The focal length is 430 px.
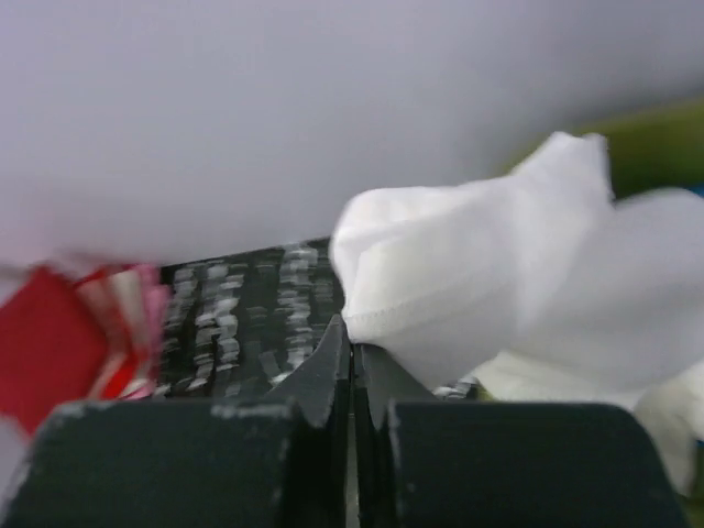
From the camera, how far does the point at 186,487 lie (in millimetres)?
30

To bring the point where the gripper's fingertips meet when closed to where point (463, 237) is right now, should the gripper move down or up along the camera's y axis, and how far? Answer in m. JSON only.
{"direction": "up", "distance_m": 0.030}

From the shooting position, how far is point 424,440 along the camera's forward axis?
1.27 inches

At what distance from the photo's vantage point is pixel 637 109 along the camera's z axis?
1.032 ft

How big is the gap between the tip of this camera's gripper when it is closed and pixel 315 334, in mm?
448

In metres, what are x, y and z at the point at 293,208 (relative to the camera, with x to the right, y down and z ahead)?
(-0.076, -0.072, 0.518)

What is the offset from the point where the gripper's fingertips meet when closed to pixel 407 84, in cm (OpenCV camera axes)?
(3.7, -14.8, 15.0)

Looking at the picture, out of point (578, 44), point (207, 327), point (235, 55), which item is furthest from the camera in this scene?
point (207, 327)

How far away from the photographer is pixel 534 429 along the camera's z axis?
0.107 ft

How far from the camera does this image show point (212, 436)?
32mm

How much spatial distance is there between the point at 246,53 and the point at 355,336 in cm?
23.5

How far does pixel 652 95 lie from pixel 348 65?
0.215 metres

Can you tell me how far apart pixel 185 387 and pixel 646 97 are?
0.686 meters

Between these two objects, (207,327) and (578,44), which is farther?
(207,327)

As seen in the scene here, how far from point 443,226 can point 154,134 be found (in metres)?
0.324

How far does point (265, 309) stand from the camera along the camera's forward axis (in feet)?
2.116

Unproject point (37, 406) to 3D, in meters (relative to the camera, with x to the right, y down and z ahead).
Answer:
(-0.467, 0.202, 0.624)

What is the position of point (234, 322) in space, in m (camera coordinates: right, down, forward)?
(-0.189, 0.084, 0.668)

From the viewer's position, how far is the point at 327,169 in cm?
42.3

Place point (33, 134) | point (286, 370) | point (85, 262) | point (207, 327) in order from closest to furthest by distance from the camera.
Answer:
1. point (33, 134)
2. point (286, 370)
3. point (207, 327)
4. point (85, 262)

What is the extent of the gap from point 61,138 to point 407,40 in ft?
1.051

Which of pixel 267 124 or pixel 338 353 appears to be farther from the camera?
pixel 267 124

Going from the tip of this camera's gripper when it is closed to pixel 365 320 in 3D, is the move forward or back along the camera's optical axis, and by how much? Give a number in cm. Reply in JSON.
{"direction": "back", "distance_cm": 2.6}

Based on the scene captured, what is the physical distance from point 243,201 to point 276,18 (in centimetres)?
27.4

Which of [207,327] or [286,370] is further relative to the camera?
[207,327]

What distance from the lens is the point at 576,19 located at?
24.2 cm

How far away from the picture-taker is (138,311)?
0.664 metres
